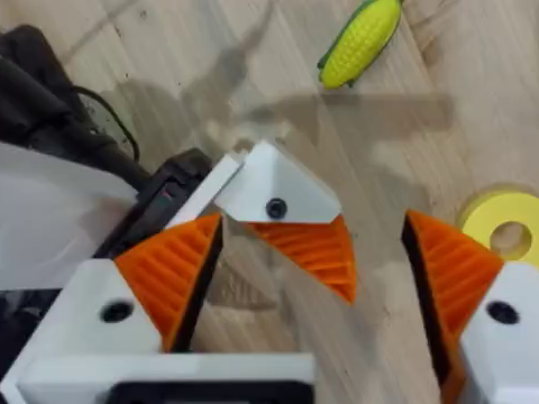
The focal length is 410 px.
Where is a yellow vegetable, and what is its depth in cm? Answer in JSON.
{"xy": [361, 40], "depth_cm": 32.1}
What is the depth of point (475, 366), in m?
0.09
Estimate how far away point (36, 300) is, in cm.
106.9
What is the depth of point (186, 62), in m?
0.36
